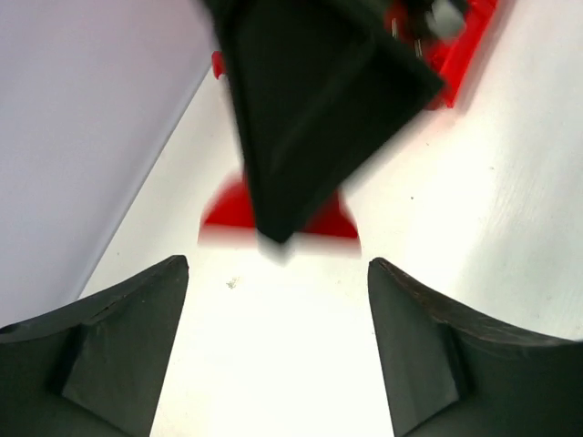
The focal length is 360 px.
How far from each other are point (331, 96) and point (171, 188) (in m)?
0.486

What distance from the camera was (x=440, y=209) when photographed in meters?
0.346

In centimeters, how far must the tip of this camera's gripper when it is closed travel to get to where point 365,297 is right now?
22.3

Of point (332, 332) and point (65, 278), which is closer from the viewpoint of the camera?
point (332, 332)

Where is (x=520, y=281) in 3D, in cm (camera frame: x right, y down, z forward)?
(19.5, 4.8, 29.4)

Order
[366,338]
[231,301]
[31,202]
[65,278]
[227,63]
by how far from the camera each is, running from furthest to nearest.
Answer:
[65,278] → [31,202] → [231,301] → [366,338] → [227,63]

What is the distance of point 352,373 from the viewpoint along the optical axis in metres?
0.330

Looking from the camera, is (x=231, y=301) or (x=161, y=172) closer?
(x=231, y=301)

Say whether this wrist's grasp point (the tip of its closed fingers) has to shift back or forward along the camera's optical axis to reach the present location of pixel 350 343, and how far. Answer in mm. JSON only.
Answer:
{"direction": "forward", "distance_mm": 191}

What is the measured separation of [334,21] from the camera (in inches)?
3.47

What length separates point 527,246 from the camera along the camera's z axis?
301mm

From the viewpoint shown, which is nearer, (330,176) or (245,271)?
(330,176)

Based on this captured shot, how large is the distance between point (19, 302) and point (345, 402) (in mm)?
496

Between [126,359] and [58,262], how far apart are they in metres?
0.551

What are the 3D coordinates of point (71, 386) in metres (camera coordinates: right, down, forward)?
(-0.044, 0.033, 0.072)

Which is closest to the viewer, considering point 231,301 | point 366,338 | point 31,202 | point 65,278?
point 366,338

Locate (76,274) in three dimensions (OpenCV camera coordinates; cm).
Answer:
(-34.3, 8.1, 57.2)

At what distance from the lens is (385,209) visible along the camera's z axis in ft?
1.222

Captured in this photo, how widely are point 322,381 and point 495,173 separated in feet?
0.844

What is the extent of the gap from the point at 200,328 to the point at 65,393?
0.373 meters

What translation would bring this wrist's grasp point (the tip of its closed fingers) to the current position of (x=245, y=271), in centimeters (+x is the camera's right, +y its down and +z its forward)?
(-4.5, 4.0, 27.7)

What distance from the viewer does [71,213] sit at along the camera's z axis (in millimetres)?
542

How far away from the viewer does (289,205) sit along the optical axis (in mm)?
112

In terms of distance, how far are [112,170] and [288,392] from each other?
0.438m

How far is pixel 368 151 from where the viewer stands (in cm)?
10.3

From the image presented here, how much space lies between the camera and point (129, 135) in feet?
1.886

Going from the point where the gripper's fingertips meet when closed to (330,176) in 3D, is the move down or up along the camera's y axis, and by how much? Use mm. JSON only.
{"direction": "up", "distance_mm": 31}
